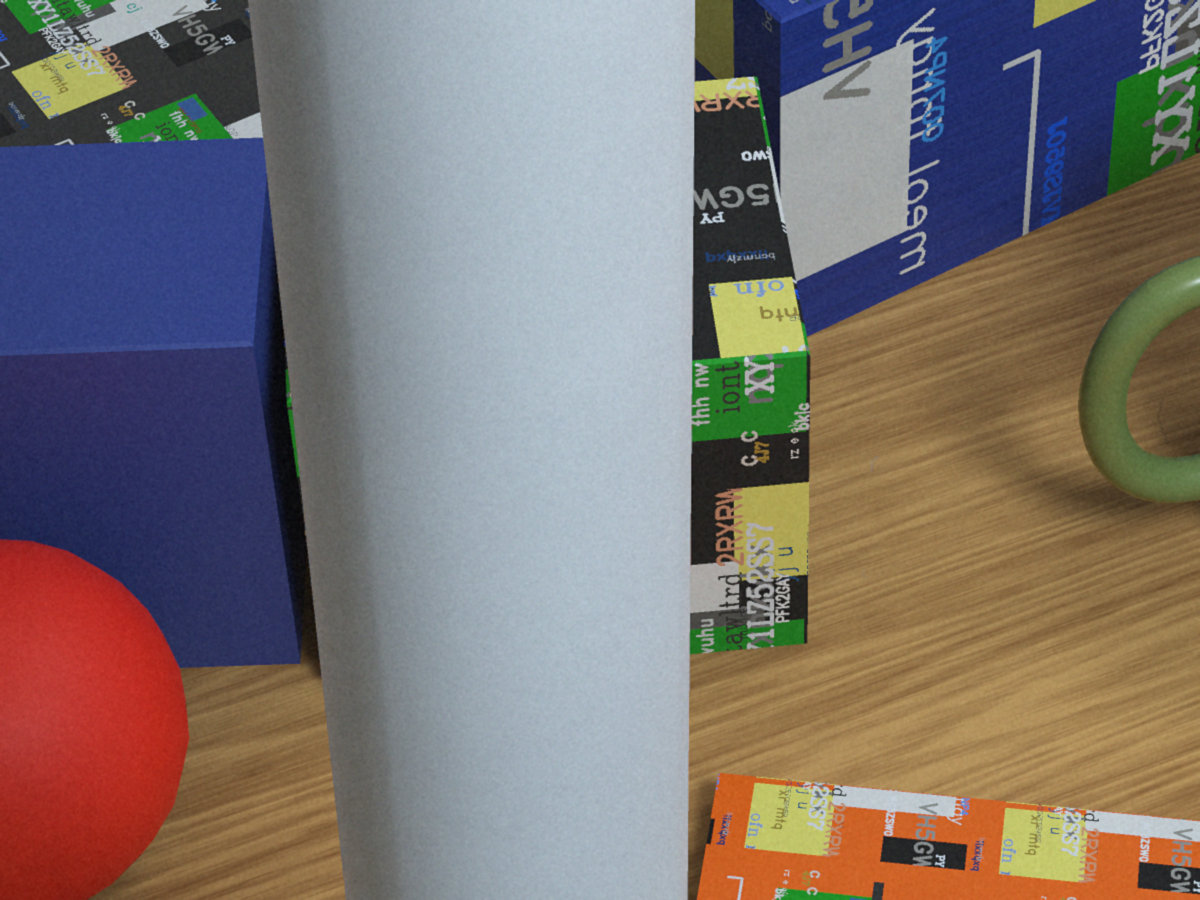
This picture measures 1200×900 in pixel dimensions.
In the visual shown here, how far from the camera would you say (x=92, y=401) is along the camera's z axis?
694mm

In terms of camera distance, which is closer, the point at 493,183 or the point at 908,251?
the point at 493,183

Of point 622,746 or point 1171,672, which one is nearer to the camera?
point 622,746

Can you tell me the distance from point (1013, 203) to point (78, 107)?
0.224m

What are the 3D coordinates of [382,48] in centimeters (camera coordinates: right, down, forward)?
(-2.0, -3.7, 31.9)

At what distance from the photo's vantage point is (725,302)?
700mm

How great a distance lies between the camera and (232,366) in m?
0.688

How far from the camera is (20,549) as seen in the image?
0.690 m

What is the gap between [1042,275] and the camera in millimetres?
830

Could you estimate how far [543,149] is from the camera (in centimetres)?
32.7

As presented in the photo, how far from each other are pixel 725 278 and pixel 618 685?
32.2cm

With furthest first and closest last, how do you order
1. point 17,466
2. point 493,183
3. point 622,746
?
point 17,466 > point 622,746 > point 493,183

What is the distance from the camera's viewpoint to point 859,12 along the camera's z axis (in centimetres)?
75.7

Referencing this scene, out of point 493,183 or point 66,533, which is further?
point 66,533

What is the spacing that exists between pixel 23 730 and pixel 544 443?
327 mm

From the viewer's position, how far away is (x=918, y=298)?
826mm

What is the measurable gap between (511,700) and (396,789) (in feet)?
0.079

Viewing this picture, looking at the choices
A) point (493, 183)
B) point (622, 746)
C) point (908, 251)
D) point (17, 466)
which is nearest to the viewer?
point (493, 183)

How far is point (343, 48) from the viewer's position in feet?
1.053

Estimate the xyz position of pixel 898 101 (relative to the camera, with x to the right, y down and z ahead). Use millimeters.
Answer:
(67, -78, 783)

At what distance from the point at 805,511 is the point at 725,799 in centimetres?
6.2

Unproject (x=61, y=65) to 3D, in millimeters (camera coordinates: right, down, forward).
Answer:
(-130, -93, 845)

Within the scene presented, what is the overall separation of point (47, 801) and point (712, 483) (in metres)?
0.150
